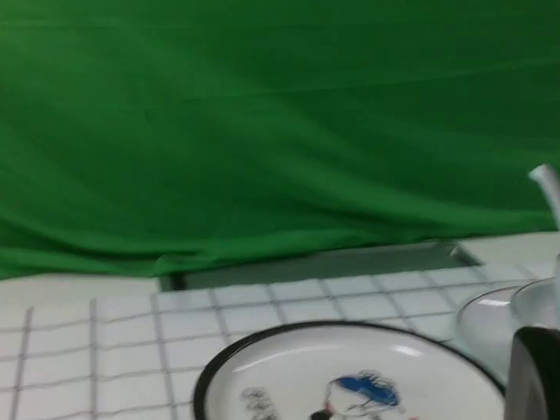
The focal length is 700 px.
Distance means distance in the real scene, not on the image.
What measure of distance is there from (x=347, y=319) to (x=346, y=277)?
0.073 m

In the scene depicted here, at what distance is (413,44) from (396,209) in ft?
0.513

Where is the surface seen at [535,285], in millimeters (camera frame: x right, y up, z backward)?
(182, -54, -499)

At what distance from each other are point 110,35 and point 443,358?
36.7cm

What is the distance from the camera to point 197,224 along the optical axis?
645 mm

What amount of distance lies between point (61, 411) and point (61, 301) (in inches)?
5.81

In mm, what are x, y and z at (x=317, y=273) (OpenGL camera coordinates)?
(33, -56, -622)

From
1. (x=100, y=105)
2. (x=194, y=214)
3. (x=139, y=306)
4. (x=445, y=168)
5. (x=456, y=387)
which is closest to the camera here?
(x=456, y=387)

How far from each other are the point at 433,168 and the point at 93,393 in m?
0.394

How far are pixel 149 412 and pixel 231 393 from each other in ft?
0.167

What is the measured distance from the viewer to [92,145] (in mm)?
605

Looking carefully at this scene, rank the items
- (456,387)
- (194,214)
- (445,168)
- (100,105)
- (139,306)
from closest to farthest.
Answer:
(456,387), (139,306), (100,105), (194,214), (445,168)

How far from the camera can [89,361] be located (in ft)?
1.596

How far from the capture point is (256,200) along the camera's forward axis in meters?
0.652

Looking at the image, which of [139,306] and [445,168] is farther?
[445,168]

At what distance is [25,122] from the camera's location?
23.13 inches

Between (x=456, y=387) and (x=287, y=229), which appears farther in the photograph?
(x=287, y=229)

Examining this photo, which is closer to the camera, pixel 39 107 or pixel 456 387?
pixel 456 387

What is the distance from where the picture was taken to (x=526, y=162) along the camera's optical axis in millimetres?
718

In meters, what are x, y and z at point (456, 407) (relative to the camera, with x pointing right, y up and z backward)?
(0.107, -0.120, -0.427)

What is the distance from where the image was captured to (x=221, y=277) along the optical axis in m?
0.609

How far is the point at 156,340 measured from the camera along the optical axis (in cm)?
51.2

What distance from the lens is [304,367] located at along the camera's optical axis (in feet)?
1.535
